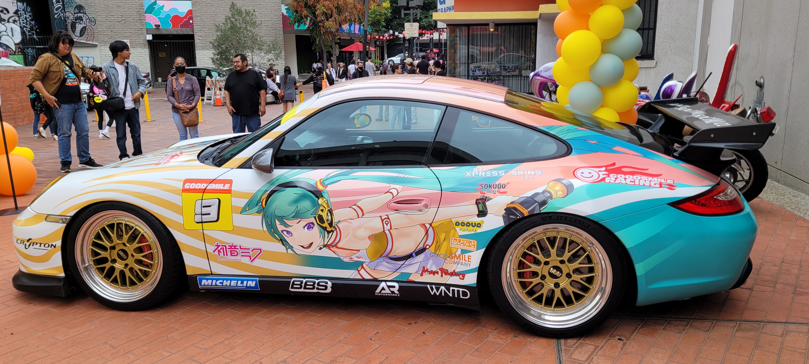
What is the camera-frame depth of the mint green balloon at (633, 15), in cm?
696.9
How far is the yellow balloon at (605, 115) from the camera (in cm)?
673.8
